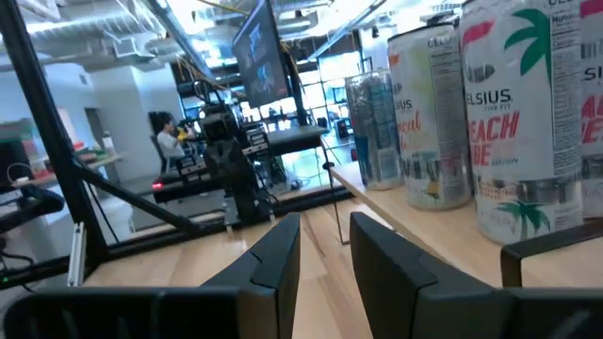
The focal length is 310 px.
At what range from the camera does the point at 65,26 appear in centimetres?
351.0

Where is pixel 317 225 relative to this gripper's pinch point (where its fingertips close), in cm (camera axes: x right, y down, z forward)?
(3.2, 9.8, 56.4)

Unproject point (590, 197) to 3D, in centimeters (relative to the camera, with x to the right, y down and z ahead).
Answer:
(19.3, 1.7, 20.2)

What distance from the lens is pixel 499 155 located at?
0.597 ft

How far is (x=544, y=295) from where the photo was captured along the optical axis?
0.117ft

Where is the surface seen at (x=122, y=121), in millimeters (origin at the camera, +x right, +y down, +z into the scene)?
(-2611, -756, 4510)

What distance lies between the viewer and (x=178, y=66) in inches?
180.84

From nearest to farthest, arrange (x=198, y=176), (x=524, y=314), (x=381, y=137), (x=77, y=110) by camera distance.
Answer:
1. (x=524, y=314)
2. (x=381, y=137)
3. (x=198, y=176)
4. (x=77, y=110)

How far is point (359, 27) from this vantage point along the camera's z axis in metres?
4.713

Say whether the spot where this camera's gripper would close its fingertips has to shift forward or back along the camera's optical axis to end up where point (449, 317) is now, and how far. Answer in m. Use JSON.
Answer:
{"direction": "back", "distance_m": 0.061}

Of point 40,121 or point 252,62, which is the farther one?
point 252,62

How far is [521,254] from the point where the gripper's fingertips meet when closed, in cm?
9.7

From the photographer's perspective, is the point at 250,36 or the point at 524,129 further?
the point at 250,36

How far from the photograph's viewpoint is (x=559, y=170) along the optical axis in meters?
0.171

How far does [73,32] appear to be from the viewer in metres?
3.679

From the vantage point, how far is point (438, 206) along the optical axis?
269 mm

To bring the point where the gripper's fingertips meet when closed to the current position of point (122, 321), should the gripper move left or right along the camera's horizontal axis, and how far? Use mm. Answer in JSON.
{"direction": "left", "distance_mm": 32}

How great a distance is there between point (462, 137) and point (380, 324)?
0.725 ft

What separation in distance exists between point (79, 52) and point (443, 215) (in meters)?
5.152

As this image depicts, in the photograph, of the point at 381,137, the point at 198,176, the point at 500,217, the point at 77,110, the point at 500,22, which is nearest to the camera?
the point at 500,22

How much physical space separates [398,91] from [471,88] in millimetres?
80

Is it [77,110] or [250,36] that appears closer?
[250,36]

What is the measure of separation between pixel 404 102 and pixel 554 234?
0.149 m

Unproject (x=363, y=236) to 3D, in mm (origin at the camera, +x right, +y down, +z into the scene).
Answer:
(19, 19, 89)

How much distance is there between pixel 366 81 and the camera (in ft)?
1.110

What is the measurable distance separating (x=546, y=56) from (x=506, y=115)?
0.111ft

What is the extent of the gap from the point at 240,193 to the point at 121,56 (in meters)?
4.527
